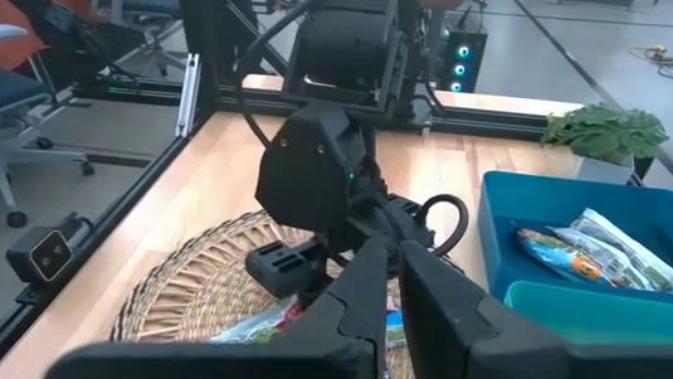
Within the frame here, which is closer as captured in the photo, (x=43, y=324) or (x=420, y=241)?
(x=420, y=241)

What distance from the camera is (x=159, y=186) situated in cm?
61.0

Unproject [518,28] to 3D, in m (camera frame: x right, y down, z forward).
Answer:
(2.068, -1.822, 4.545)

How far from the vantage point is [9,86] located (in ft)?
5.73

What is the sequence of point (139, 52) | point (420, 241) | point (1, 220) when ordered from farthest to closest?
point (139, 52) > point (1, 220) > point (420, 241)

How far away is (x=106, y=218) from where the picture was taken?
21.17 inches

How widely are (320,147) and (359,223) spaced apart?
9.6 centimetres

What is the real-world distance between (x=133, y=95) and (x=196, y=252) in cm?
49.6

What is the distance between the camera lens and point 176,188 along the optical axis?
60.8 centimetres

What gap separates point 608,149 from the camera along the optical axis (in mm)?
532

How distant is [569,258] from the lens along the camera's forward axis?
460mm

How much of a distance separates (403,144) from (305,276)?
46.4 centimetres

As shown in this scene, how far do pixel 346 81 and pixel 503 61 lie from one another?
399.9 centimetres

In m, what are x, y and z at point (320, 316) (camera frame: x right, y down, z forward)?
(-0.003, 0.021, 0.065)

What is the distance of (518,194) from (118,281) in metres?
0.51

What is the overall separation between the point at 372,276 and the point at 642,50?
568.3cm

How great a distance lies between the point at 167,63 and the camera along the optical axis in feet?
10.44

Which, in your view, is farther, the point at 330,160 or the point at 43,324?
the point at 43,324

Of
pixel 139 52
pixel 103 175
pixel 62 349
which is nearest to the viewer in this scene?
pixel 62 349

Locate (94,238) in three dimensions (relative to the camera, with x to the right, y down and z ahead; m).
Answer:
(-0.292, 0.060, 0.505)

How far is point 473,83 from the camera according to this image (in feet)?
9.61

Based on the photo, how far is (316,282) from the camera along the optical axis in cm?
34.4

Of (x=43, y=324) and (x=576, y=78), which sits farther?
(x=576, y=78)
